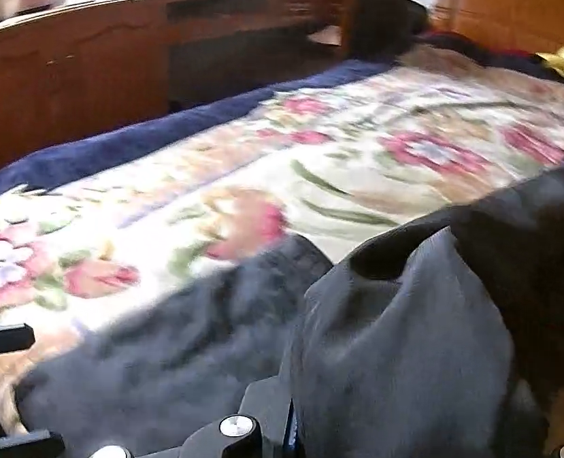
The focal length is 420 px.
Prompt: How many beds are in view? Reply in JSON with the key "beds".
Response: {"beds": 1}

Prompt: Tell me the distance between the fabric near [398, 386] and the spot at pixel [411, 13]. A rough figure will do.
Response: About 193cm

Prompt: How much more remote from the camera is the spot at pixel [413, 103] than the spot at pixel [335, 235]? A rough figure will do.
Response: About 49cm

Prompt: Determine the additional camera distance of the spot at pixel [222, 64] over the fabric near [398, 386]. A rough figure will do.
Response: About 150cm

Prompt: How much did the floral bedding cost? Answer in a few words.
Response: Can't tell from the photo.

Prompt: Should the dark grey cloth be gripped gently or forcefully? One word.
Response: Gently

